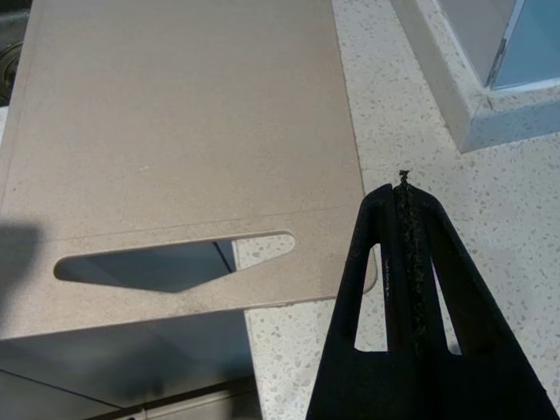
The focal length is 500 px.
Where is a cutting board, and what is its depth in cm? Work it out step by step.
Position in the image: (182, 108)
Opposite edges: (2, 141), (355, 141)
Apparent span = 355 - 2 = 353 px
Real span ≈ 25.3 cm
Depth = focal length · real span / apparent span = 500 · 25.3 / 353 = 35.8 cm
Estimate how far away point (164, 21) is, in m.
0.408
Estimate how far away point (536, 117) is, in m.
0.344
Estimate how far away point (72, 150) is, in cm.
34.9
